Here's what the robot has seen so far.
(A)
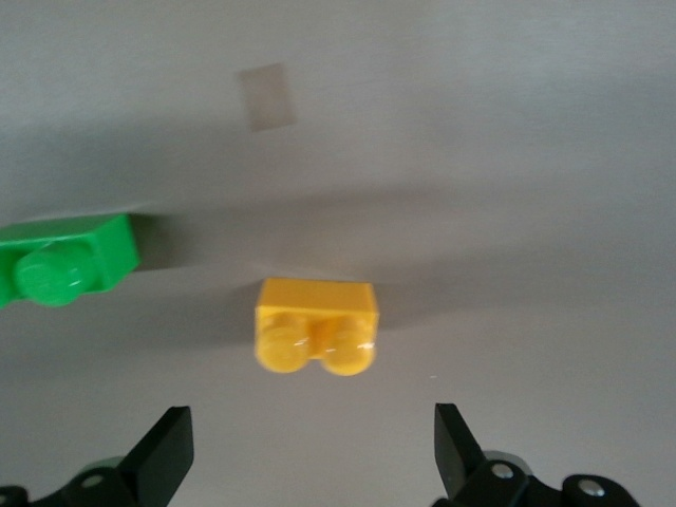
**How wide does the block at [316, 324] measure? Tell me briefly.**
Probably around 1.8 inches.

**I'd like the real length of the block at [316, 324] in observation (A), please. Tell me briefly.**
That's around 2.5 inches.

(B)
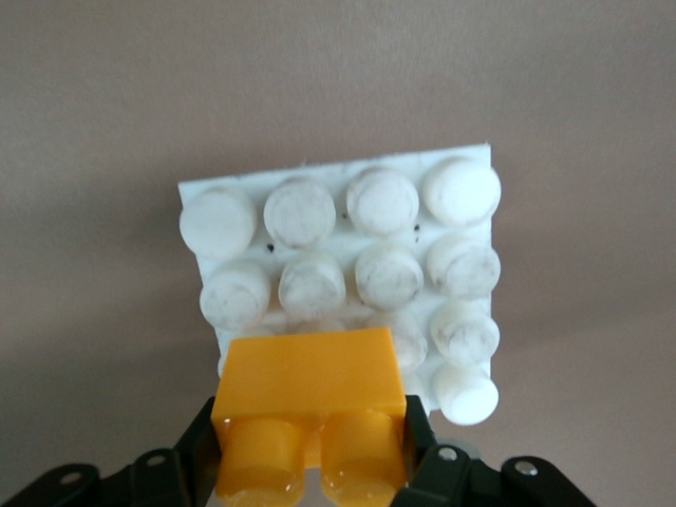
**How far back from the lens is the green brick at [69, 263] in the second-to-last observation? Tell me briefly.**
7.1 inches or so.

